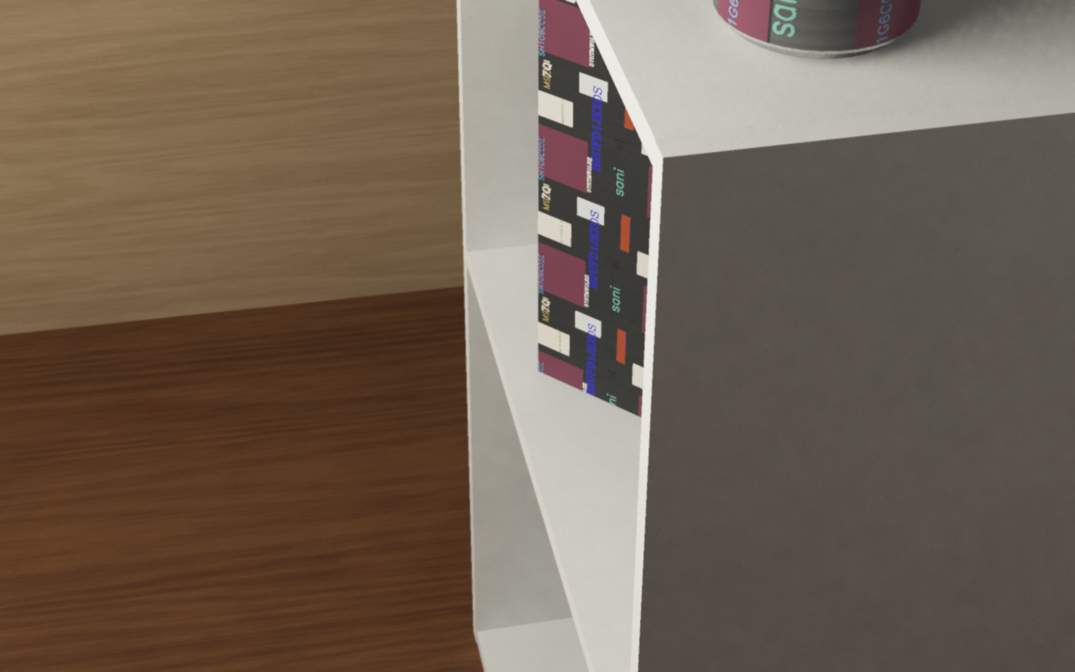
Euclidean distance the surface at <976, 652> to the surface at <570, 449> ... 23 cm.
Euclidean distance the surface at <383, 583> to the surface at <542, 607> ... 11 cm.
Euclidean distance the surface at <549, 635> to the surface at <330, 475> ... 22 cm.
further back: the surface at <696, 495> or the surface at <570, 449> ... The surface at <570, 449>.
distance camera to the surface at <549, 635> ... 118 cm.
farther of the surface at <976, 652> and the surface at <383, 583> ... The surface at <383, 583>.
